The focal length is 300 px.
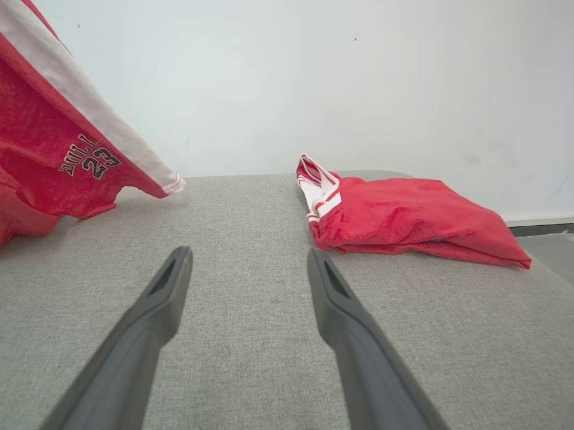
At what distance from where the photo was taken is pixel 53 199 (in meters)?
0.27

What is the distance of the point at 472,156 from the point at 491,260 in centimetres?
61.7

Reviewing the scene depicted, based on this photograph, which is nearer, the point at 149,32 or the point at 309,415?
the point at 309,415

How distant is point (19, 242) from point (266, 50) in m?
0.55

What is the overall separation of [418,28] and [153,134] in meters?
0.60

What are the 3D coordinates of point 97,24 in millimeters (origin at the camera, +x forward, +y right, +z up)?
(525, -367, 372)

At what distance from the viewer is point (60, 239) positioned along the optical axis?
269 mm

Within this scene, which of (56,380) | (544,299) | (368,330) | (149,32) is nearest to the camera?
(368,330)

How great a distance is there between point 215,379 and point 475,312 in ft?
0.65

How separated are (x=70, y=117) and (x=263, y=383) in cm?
25.6

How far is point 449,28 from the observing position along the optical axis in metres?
0.64

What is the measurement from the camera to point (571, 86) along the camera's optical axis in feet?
2.44

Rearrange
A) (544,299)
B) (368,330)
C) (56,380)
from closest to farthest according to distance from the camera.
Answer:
(368,330)
(56,380)
(544,299)

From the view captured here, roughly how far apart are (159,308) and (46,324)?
18.3 centimetres

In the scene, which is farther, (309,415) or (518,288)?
(518,288)

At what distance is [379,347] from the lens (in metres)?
0.07

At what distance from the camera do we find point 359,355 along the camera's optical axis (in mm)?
70

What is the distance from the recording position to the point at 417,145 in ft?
2.50

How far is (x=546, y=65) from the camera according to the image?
2.329 ft

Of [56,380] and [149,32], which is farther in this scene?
[149,32]

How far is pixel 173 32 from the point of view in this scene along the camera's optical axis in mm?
556

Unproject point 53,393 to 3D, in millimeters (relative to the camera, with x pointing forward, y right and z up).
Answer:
(157, -137, -106)

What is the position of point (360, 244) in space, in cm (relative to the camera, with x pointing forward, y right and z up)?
(28.1, 6.6, -2.7)
